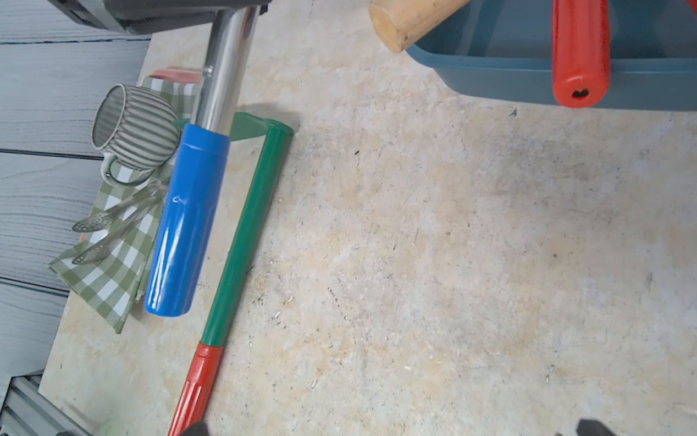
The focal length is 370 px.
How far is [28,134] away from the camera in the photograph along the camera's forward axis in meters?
0.82

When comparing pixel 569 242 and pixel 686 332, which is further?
pixel 569 242

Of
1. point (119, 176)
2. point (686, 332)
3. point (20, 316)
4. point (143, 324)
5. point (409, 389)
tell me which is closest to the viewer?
point (686, 332)

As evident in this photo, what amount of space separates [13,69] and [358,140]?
89.6 cm

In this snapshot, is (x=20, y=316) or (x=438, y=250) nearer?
(x=438, y=250)

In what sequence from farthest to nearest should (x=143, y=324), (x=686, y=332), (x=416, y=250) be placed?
(x=143, y=324)
(x=416, y=250)
(x=686, y=332)

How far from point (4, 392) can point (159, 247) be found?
69.8 cm

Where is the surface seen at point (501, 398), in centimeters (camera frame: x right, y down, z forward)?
(10.3, 11.3, 23.7)

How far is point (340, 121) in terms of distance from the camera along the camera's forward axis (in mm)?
388

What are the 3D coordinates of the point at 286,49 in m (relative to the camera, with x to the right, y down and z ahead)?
(-0.075, -0.196, 0.477)

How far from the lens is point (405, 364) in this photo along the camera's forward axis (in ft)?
0.93

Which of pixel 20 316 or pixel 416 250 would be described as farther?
pixel 20 316

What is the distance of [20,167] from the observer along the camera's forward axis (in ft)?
2.76

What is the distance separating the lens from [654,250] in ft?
0.66

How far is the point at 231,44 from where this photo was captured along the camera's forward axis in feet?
0.69

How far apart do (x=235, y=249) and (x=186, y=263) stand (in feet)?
0.60

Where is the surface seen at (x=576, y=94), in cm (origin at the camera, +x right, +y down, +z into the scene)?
(11.5, -5.8, 17.2)

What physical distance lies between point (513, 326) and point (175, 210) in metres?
0.22

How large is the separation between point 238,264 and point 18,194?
2.249ft

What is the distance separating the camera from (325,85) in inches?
16.40

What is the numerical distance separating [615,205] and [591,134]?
50 mm

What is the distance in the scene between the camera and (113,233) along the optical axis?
0.56 meters

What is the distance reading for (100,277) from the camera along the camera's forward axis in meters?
0.56
